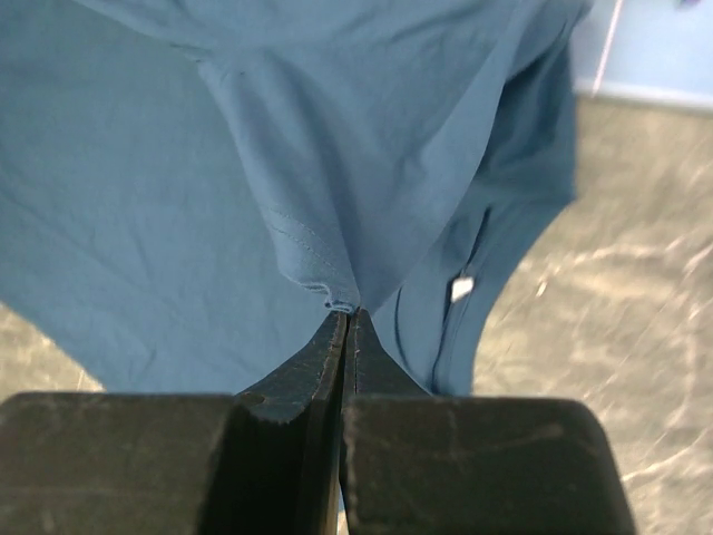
**Question:** distance from pixel (140, 427) to the small white label at (459, 289), in meters? Roughly is fine. Return JSON.
**Answer:** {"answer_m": 0.28}

**Question:** Where along the depth axis is pixel (235, 483), counting from the camera, in meters? Roughly is fine. Return JSON.
**Answer:** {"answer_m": 0.04}

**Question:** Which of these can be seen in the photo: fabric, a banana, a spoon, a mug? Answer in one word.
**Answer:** fabric

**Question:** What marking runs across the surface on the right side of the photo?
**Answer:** pale, irregular vein-like lines

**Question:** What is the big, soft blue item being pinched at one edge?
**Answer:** a piece of cloth, likely a garment

